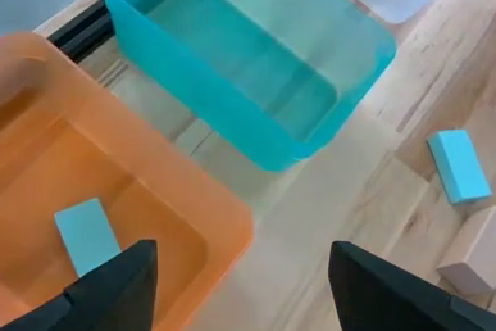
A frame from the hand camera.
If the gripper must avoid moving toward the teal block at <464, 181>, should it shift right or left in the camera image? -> left
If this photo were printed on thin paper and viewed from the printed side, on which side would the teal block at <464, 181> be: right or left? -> right
